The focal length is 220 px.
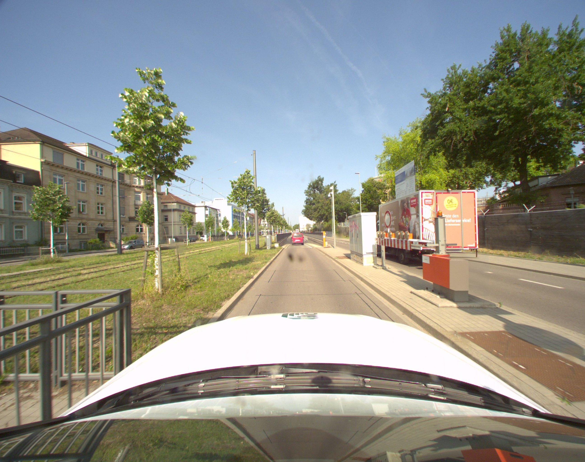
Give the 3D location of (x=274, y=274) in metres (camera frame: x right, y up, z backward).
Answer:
(-0.82, -1.66, -8.15)

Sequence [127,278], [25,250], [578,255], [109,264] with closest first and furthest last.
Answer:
1. [127,278]
2. [578,255]
3. [109,264]
4. [25,250]

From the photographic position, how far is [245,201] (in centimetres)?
1489

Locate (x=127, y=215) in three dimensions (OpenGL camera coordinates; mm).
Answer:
(-37197, 3033, -48271)

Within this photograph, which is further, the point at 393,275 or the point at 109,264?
the point at 109,264

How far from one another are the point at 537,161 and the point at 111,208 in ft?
211

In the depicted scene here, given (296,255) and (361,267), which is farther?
(296,255)

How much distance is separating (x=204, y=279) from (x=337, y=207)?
7327 centimetres

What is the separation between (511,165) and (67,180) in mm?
58349

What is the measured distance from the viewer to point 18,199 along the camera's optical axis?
106 ft

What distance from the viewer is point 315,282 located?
22.3 ft

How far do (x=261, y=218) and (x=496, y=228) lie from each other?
20.1 meters

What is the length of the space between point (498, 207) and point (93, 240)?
69091 mm

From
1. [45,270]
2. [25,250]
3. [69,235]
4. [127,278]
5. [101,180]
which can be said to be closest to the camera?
[127,278]

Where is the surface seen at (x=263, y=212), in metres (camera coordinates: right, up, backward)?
(-3.92, 1.96, -25.53)

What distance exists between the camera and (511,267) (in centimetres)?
855

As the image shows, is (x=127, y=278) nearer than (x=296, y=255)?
Yes

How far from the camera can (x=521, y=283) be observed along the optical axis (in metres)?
6.13

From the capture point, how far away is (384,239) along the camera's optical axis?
24.4 feet

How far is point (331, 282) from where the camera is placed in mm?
6809

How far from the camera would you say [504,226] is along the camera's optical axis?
12301 mm

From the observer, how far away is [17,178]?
29.3m

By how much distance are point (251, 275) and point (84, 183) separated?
49.1 meters
